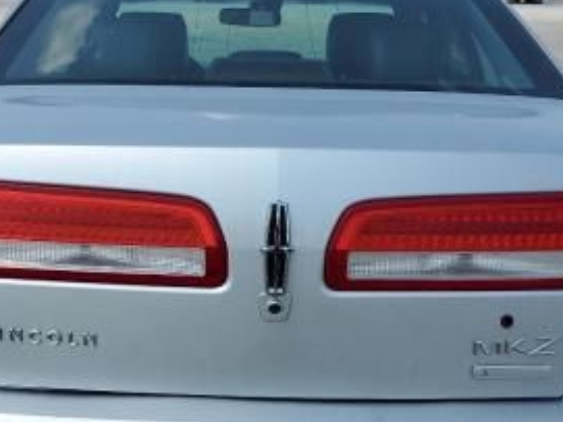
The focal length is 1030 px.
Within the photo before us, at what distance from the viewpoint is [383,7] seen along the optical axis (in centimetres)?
310

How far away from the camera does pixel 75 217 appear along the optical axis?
1937mm

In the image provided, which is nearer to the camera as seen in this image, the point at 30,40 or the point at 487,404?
the point at 487,404

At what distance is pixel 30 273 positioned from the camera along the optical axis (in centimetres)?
195

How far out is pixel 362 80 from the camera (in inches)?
109

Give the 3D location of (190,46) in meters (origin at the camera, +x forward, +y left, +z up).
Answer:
(2.88, 0.25, 0.45)

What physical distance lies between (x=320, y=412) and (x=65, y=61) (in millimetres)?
1315

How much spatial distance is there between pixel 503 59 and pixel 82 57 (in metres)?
1.17

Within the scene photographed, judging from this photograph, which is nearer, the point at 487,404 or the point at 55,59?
the point at 487,404

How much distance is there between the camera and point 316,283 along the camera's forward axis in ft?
6.30

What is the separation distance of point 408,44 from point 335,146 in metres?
1.05

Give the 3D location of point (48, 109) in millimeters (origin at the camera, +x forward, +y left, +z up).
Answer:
(2240, 505, 219)

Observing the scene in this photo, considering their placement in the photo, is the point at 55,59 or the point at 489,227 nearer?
the point at 489,227

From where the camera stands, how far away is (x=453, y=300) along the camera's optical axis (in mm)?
1953

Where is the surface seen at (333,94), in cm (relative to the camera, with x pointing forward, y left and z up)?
(247, -12, 27)

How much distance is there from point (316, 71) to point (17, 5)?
972 mm

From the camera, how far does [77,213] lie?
1.94 metres

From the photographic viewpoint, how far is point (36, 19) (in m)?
3.01

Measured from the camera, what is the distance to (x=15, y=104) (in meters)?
2.31

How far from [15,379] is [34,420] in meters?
0.10

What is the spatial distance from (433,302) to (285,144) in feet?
1.35
